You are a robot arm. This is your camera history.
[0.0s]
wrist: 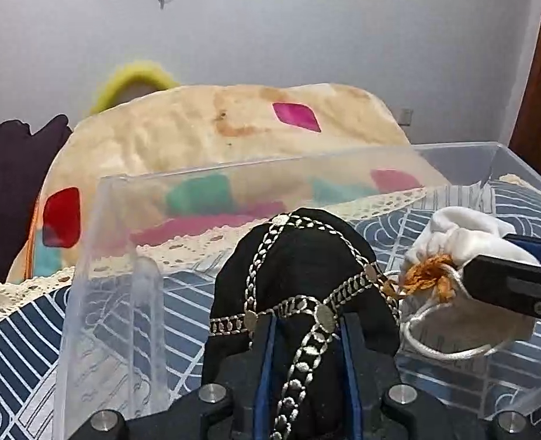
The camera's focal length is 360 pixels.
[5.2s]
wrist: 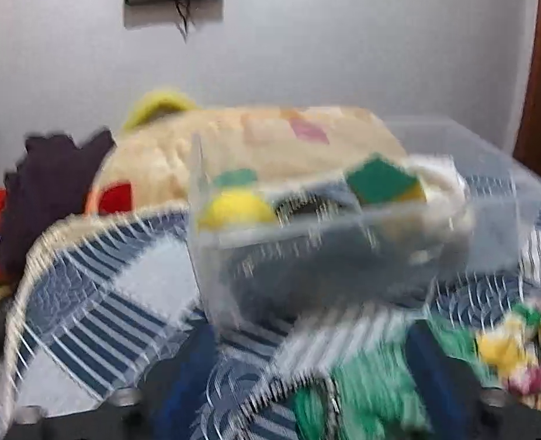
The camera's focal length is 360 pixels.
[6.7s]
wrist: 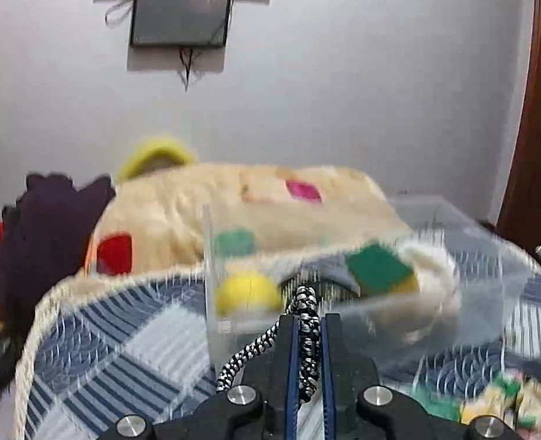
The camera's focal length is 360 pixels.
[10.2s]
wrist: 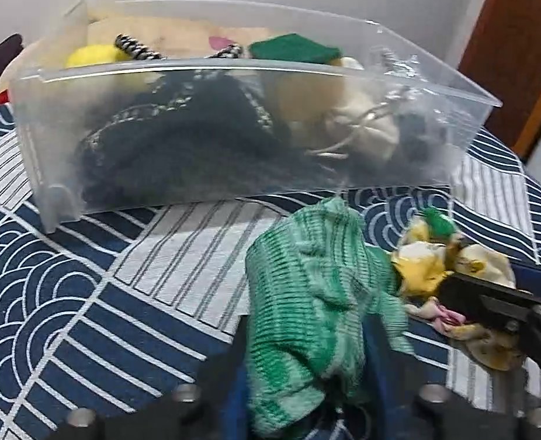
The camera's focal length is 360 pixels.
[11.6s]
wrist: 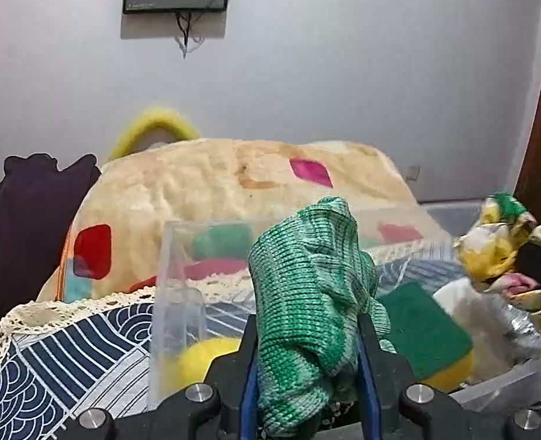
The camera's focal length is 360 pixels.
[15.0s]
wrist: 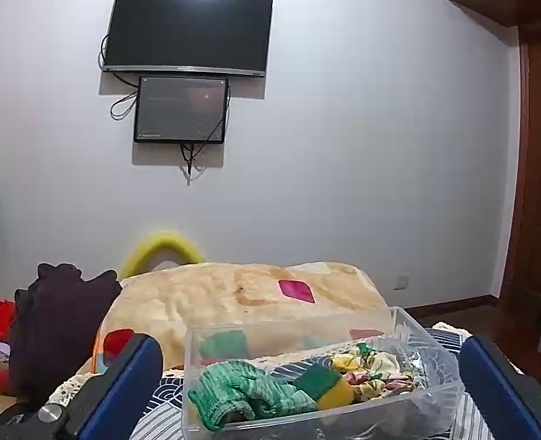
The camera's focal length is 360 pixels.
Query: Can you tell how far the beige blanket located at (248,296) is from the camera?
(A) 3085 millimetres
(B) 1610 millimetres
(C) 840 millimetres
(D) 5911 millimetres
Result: C
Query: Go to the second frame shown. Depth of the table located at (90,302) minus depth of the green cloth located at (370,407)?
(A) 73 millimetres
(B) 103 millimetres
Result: B
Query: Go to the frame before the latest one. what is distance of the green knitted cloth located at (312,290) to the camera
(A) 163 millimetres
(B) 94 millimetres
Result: B
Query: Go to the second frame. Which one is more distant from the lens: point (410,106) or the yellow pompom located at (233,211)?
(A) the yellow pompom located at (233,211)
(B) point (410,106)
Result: B
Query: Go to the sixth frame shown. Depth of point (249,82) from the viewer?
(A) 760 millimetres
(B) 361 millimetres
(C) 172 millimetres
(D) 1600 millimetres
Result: D
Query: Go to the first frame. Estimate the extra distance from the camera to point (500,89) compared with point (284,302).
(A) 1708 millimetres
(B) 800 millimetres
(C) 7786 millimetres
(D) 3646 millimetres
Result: A
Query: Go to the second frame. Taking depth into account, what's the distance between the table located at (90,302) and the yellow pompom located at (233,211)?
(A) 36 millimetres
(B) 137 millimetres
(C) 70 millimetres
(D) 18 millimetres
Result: B
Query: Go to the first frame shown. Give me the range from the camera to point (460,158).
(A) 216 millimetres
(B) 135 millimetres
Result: A
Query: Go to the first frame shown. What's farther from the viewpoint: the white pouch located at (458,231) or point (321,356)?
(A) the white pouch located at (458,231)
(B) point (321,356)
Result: A
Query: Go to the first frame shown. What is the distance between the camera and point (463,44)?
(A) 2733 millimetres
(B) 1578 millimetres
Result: B
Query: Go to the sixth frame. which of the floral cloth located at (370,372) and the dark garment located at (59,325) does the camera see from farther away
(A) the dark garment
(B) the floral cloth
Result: A
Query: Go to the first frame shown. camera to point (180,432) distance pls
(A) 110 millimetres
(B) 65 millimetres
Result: B
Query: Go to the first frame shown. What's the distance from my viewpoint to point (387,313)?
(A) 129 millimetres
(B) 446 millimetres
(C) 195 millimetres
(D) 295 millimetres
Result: A
